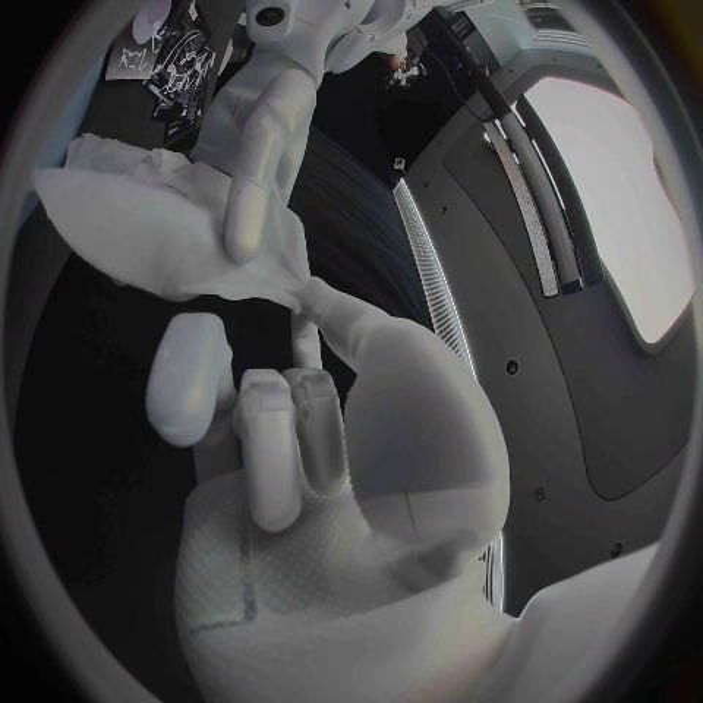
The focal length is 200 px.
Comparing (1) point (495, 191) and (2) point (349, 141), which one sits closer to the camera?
(1) point (495, 191)

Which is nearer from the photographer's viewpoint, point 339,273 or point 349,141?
point 339,273

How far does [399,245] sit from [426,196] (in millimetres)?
888

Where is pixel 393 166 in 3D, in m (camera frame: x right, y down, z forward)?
(0.682, -2.123, 2.301)

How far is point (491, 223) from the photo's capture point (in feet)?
4.075

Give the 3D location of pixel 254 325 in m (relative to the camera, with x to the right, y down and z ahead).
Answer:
(-0.309, -0.069, 0.622)

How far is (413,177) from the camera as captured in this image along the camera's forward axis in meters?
2.175

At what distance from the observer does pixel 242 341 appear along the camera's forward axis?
0.581 meters

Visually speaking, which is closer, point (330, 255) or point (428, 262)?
point (330, 255)

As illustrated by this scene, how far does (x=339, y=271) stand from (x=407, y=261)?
940 millimetres

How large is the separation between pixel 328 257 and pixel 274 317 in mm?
400

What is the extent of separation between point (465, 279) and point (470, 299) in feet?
0.542

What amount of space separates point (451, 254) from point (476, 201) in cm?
49.9

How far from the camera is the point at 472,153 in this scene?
1424 millimetres

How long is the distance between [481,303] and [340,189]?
50.31 inches

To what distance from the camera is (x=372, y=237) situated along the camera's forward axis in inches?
51.78

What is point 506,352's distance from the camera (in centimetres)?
105.8

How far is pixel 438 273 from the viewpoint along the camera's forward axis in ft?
5.213

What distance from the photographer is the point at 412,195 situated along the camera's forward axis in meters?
2.149

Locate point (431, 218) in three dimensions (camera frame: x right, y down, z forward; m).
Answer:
(0.923, -1.143, 1.825)

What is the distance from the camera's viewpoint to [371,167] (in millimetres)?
2269
